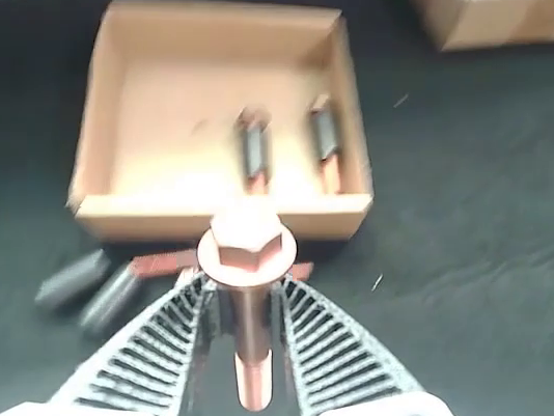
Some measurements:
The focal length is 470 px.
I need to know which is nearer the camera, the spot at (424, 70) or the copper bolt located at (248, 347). The copper bolt located at (248, 347).
